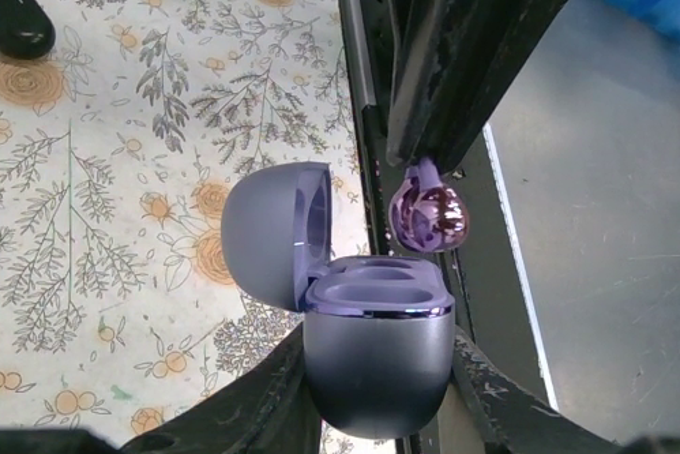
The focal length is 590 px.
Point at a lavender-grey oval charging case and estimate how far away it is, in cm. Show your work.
Location: (375, 300)
Opposite edges: (268, 168), (429, 419)
Size in the image = √((429 − 268)² + (419 − 168)²) = 298 px
Actual size ≈ 5.3 cm
Depth = focal length × actual size ÷ size in the image = 590 × 5.3 ÷ 298 = 10.5 cm
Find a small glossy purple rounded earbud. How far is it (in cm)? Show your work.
Location: (427, 209)
Opposite edges: (402, 184), (453, 249)
Size in the image = √((453 − 402)² + (249 − 184)²) = 83 px
Actual size ≈ 1.8 cm
Depth = focal length × actual size ÷ size in the image = 590 × 1.8 ÷ 83 = 12.8 cm
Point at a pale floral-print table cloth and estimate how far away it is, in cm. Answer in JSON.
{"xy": [30, 303], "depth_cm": 32.8}
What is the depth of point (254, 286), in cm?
10.0
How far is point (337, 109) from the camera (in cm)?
48.5
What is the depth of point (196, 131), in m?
0.419
